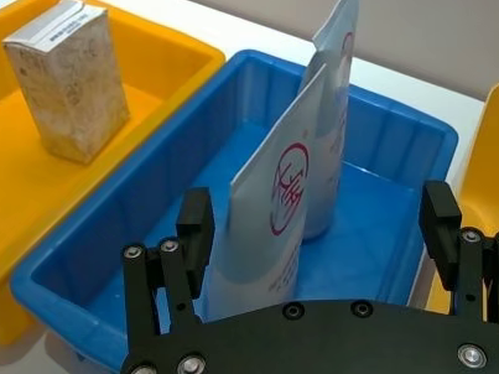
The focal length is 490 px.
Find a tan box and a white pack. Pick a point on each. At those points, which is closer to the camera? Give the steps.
Tan box: pixel (63, 60), depth: about 30.0 cm
White pack: pixel (336, 37), depth: about 22.7 cm
Comparison: 22.7 < 30.0
Closer to the camera: white pack
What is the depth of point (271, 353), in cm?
10.7
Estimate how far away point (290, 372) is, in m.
0.10
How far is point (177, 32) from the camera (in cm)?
38.1
